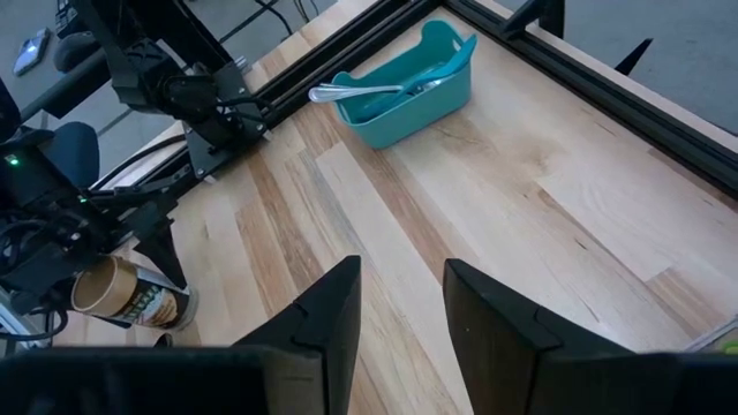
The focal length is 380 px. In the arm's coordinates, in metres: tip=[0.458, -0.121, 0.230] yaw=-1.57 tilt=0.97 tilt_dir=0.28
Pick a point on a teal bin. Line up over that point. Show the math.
Teal bin: at (423, 107)
Where the gripper would land: (498, 378)
Error right in the picture ≈ -0.027 m
Error up in the picture ≈ 0.267 m
Picture right, in the arm's axes = (cos(yaw), sin(yaw)) = (cos(-1.57), sin(-1.57)) = (0.001, -1.000)
Picture up, in the arm's axes = (-sin(yaw), cos(yaw)) = (1.000, 0.001)
Move = error right * picture right + error up * picture up = -0.027 * (0.001, -1.000) + 0.267 * (1.000, 0.001) = (0.267, 0.027) m
Target = tip + move = (0.458, -0.121) + (0.267, 0.027) = (0.725, -0.094) m
Length of the move = sqrt(0.267^2 + 0.027^2) = 0.268 m
Lined up before moving (within 0.02 m)? 0.268 >= 0.02, so no
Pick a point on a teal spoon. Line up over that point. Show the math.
Teal spoon: at (459, 59)
Where the gripper would land: (498, 378)
Error right in the picture ≈ 0.021 m, ignoring height (the point only appears left of the landing spot because of the viewpoint)
Error up in the picture ≈ 0.289 m
Picture right, in the arm's axes = (cos(yaw), sin(yaw)) = (cos(-1.57), sin(-1.57)) = (0.001, -1.000)
Picture up, in the arm's axes = (-sin(yaw), cos(yaw)) = (1.000, 0.001)
Move = error right * picture right + error up * picture up = 0.021 * (0.001, -1.000) + 0.289 * (1.000, 0.001) = (0.289, -0.021) m
Target = tip + move = (0.458, -0.121) + (0.289, -0.021) = (0.747, -0.142) m
Length of the move = sqrt(0.289^2 + (-0.021)^2) = 0.290 m
Lined up before moving (within 0.02 m)? 0.290 >= 0.02, so no
